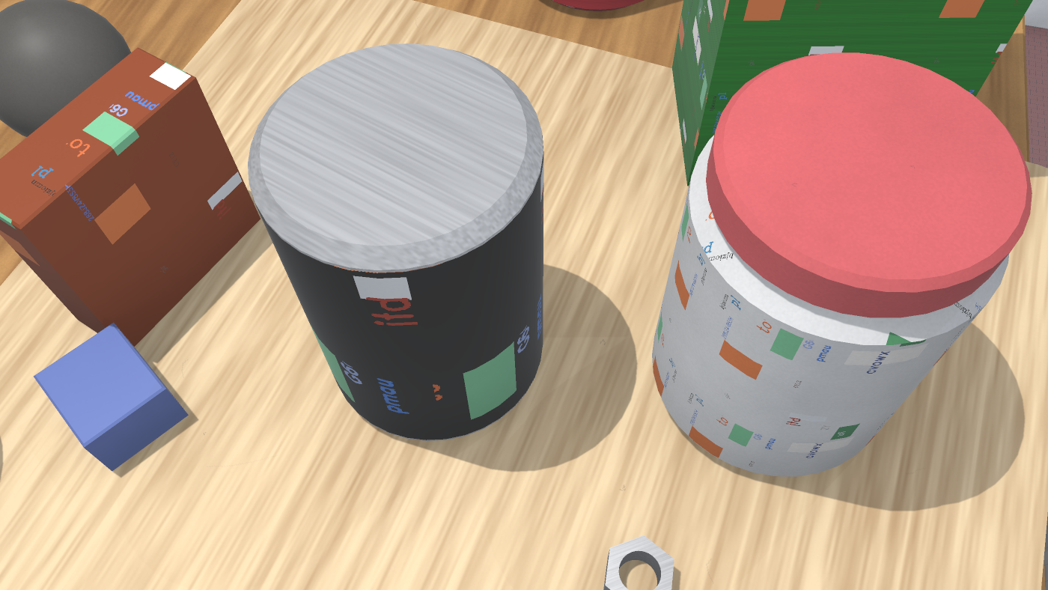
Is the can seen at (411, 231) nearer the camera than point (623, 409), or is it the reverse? can seen at (411, 231)
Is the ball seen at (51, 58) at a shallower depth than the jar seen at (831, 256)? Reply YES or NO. NO.
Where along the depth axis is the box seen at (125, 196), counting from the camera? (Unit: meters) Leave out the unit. 0.272
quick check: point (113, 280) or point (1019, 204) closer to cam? point (1019, 204)
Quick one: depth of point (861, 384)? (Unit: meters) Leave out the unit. 0.217
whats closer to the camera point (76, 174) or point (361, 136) point (361, 136)
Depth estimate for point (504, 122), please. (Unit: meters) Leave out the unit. 0.216
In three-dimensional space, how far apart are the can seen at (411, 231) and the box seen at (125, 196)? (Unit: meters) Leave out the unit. 0.125
